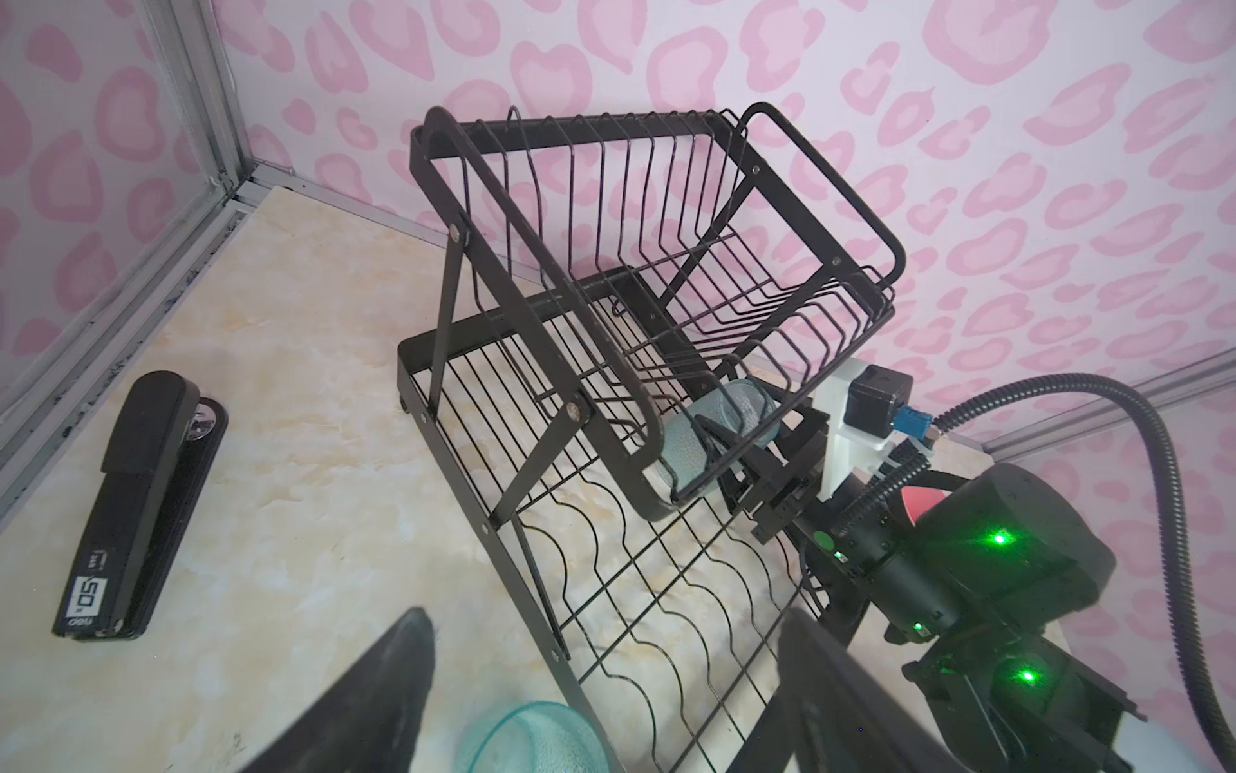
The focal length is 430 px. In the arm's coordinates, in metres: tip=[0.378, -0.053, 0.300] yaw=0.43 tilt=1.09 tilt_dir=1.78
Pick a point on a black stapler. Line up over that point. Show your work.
Black stapler: pixel (169, 425)
Spot straight below the gripper: (444, 673)
Offset right in the image: about -0.197 m
Offset up in the image: about 0.124 m
Image right, in the arm's axes = (cos(yaw), sin(yaw)) = (cos(0.43), sin(0.43)) = (0.909, 0.417)
Image up, in the arm's axes = (-sin(yaw), cos(yaw)) = (-0.417, 0.909)
Move = offset right * image right + offset up * image up = -0.197 * (0.909, 0.417) + 0.124 * (-0.417, 0.909) = (-0.231, 0.031) m
Target = tip + move = (0.378, -0.053) + (-0.231, 0.031) = (0.147, -0.022) m
Distance to move = sqrt((-0.231)^2 + 0.031^2) = 0.233 m
Lined up already (within 0.02 m)? 0.233 >= 0.02, so no
